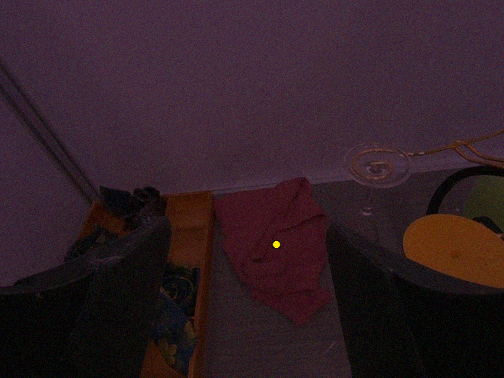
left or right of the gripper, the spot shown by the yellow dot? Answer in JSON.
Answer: {"answer": "right"}
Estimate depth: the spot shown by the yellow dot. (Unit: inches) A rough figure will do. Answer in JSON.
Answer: {"answer_in": 22}
